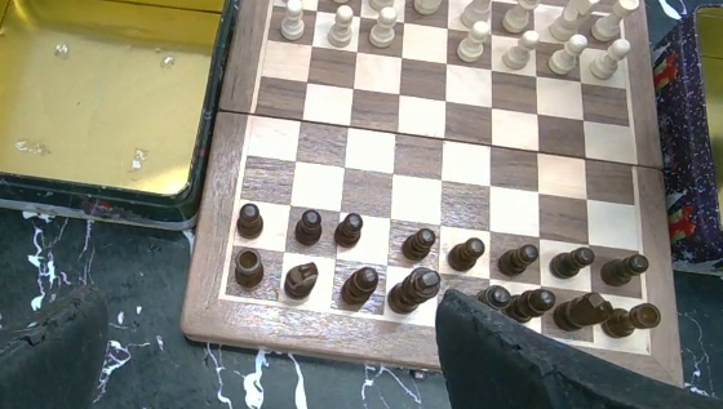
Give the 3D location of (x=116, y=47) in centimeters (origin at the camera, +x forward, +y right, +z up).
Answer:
(38.3, -17.5, 11.3)

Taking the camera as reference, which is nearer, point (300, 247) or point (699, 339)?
point (300, 247)

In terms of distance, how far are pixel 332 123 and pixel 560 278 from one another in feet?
0.55

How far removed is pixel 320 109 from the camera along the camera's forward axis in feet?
1.20

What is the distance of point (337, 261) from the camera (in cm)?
33.0

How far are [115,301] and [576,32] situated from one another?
363 millimetres

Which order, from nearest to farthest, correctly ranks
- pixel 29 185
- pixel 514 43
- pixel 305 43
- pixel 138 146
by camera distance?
pixel 29 185
pixel 138 146
pixel 305 43
pixel 514 43

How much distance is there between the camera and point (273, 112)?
358 millimetres

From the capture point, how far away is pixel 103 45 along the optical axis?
0.38 metres

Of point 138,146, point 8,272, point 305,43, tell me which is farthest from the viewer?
point 305,43

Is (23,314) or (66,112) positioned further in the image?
(66,112)

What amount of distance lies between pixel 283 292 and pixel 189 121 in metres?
0.14

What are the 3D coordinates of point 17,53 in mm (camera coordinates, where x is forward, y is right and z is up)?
(368, -243, 108)

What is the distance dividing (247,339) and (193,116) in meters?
0.16

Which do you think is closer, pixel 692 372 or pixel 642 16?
pixel 692 372

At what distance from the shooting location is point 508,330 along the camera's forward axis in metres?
0.11

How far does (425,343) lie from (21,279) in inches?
9.75

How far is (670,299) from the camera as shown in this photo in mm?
356

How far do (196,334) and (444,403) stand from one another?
0.497ft

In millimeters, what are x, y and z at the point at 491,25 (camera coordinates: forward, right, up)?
(414, 89, 125)

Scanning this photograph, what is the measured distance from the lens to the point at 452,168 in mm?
365

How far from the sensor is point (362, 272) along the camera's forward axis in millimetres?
292

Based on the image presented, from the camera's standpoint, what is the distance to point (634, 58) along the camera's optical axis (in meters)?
0.42
